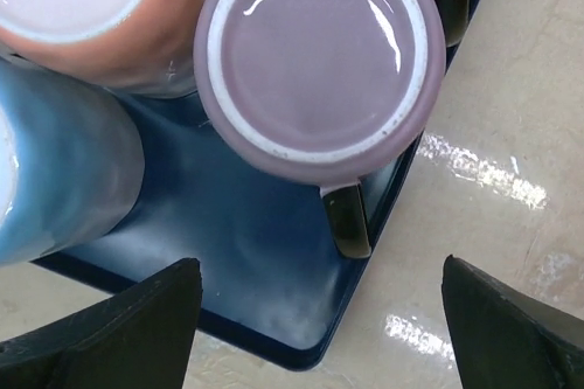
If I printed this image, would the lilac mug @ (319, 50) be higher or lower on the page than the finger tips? The lilac mug @ (319, 50) is higher in the image.
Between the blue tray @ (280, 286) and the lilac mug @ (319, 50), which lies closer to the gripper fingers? Closest is the lilac mug.
